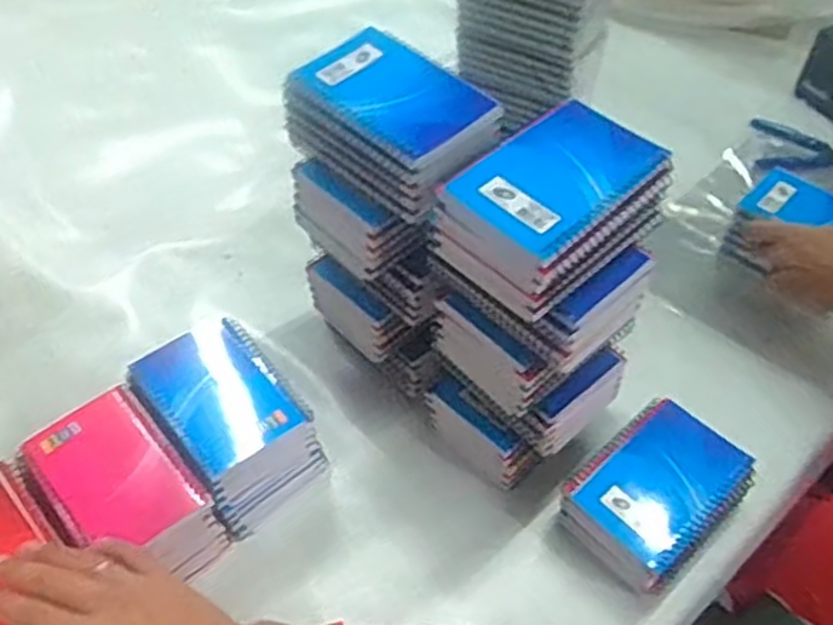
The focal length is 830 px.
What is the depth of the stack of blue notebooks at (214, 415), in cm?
67.4
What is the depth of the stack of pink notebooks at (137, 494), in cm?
62.6
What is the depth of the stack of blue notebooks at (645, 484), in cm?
65.0
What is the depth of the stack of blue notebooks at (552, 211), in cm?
53.1
